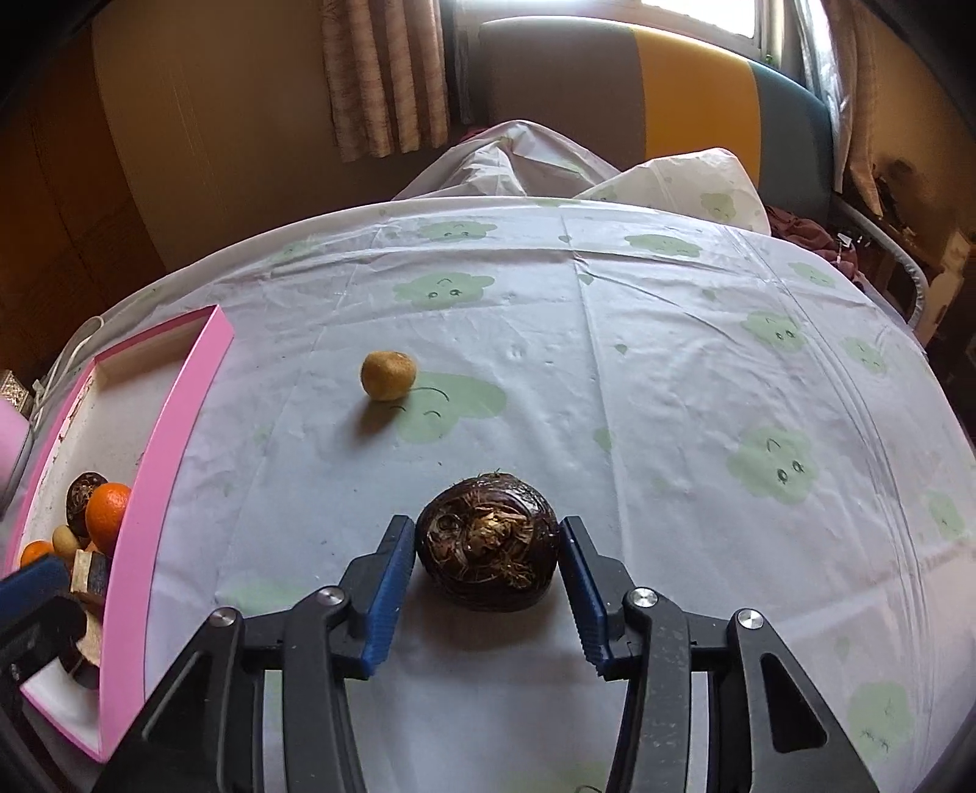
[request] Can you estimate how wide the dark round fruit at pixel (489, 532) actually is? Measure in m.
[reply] 0.043 m or so.
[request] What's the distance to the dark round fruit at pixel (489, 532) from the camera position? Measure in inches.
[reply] Its depth is about 4.0 in.
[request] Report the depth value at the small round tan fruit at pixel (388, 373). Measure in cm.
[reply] That's 16.6 cm.
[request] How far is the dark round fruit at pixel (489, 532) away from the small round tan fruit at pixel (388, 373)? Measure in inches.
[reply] Estimated: 3.7 in.
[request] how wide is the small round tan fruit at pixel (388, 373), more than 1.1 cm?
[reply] Yes.
